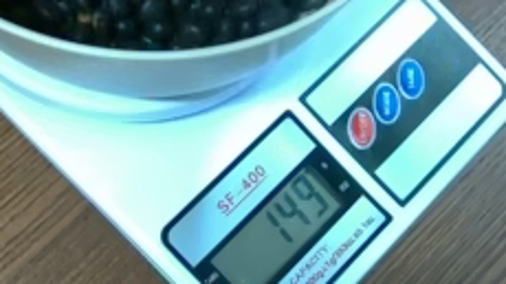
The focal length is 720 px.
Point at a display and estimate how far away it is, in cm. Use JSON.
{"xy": [271, 238], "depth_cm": 25.3}
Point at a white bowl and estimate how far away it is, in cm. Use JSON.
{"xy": [135, 71], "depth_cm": 18.8}
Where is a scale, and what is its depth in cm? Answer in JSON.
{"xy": [262, 181], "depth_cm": 25.6}
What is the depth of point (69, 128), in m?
0.252
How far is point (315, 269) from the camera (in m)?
0.254
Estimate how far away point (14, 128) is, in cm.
27.7
